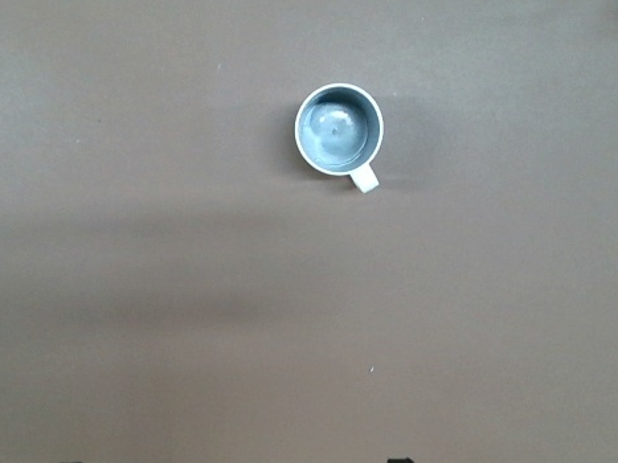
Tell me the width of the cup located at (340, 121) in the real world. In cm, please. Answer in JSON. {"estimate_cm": 9.2}
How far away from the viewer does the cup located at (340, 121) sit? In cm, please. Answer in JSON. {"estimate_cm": 56.0}
